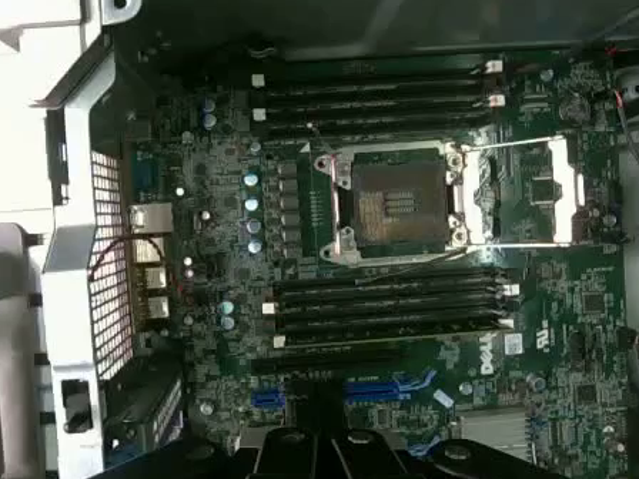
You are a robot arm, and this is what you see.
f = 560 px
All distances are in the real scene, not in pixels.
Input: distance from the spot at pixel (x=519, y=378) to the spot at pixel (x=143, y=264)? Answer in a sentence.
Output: Measured point to point, the spot at pixel (x=519, y=378) and the spot at pixel (x=143, y=264) are 24.7 centimeters apart.
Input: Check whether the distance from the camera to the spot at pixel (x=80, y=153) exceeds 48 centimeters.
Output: No
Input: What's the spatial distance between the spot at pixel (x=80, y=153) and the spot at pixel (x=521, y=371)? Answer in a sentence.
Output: The distance from the spot at pixel (x=80, y=153) to the spot at pixel (x=521, y=371) is 29.5 centimeters.
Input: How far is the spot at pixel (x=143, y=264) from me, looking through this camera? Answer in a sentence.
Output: The picture puts the spot at pixel (x=143, y=264) at a depth of 32.5 centimeters.
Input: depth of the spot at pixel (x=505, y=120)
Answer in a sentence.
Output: By my estimate, the spot at pixel (x=505, y=120) is 35.8 centimeters from the camera.
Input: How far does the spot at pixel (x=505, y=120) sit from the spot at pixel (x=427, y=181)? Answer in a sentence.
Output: The distance of the spot at pixel (x=427, y=181) from the spot at pixel (x=505, y=120) is about 6.3 centimeters.
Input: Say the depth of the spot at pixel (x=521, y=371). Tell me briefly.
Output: The depth of the spot at pixel (x=521, y=371) is 36.7 centimeters.
